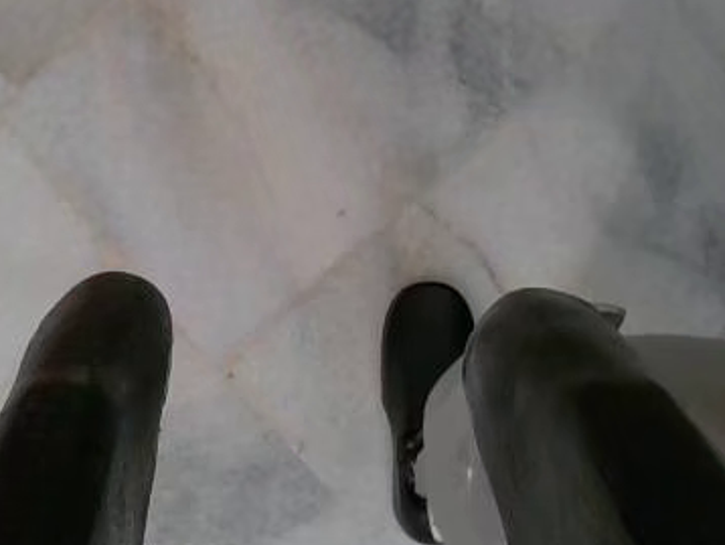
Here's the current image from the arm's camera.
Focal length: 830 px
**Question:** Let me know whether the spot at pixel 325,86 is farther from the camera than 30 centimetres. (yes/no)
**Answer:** Yes.

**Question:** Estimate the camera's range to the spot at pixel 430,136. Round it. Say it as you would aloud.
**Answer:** Sixty-four centimetres.

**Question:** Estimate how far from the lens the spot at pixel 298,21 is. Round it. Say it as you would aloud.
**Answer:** Sixty-four centimetres.

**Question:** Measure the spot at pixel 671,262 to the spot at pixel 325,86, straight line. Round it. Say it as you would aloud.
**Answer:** Twenty-nine centimetres.

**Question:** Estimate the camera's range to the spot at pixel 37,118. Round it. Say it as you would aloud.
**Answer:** Sixty-four centimetres.

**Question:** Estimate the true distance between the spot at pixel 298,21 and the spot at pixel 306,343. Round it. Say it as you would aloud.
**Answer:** Twenty-five centimetres.

